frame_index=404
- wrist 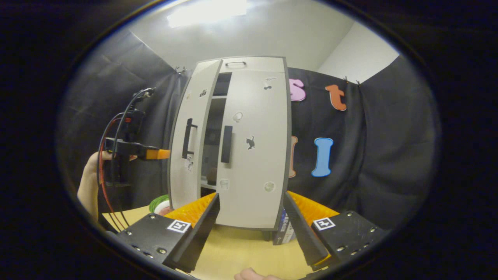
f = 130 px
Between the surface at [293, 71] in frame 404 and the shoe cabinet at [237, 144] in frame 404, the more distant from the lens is the surface at [293, 71] in frame 404.
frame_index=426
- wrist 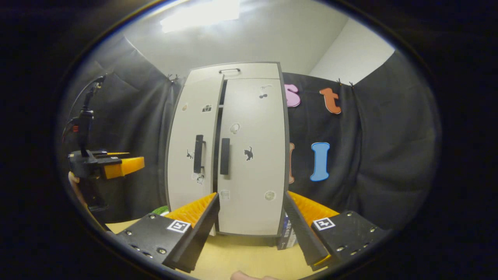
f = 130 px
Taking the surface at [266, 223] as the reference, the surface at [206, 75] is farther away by 186 mm.
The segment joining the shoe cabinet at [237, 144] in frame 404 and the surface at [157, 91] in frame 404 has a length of 854 mm.
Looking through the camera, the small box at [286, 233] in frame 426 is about 383 mm away.
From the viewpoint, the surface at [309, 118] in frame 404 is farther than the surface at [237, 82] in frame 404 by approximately 307 mm.
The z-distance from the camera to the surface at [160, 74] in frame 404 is 678 mm.
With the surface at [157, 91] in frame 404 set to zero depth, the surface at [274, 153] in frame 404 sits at -241 mm.
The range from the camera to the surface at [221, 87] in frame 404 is 715 mm.
